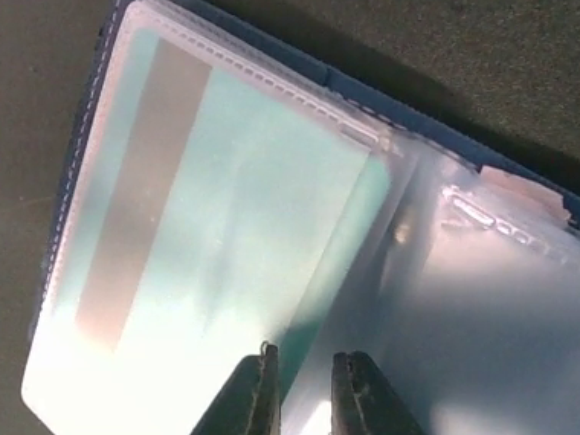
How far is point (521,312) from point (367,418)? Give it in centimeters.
About 2.7 centimetres.

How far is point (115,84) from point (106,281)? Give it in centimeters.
About 3.8 centimetres.

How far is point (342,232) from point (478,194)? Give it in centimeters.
About 2.0 centimetres.

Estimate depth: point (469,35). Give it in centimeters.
About 8.5 centimetres.

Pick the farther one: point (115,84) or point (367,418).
Point (115,84).

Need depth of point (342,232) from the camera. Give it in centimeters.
About 8.6 centimetres.

